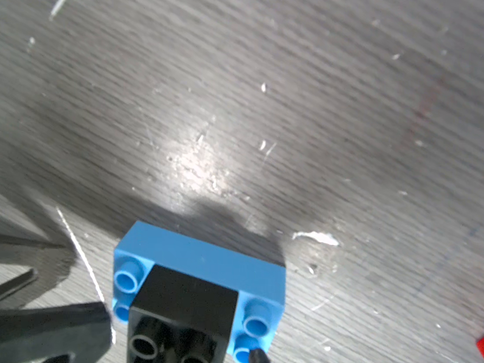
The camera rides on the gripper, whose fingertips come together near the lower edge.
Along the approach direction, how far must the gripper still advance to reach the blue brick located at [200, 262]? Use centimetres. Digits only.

2.3

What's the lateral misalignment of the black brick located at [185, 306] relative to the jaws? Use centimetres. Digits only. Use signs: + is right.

-1.1

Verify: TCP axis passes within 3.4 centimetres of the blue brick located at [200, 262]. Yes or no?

Yes

